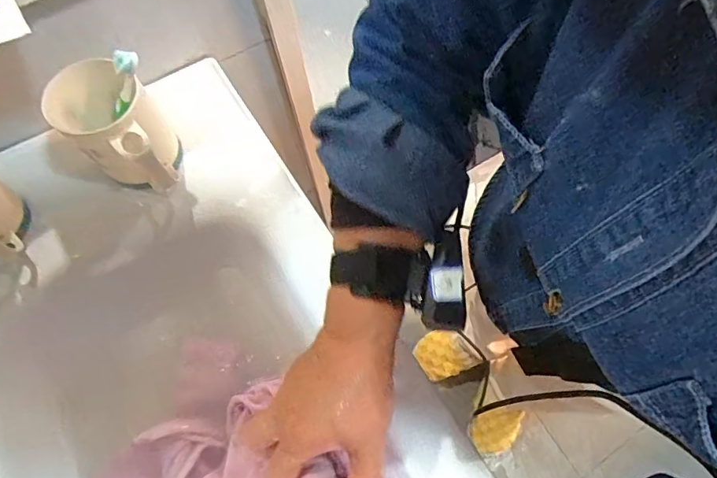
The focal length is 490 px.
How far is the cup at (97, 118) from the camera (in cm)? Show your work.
Opposite edges: (55, 74), (177, 180)
Actual size: about 15.2 cm
Apparent size = sqrt((177 - 55)^2 + (180 - 74)^2) = 162 px
Distance = focal length * actual size / apparent size = 490 * 15.2 / 162 = 46.0 cm
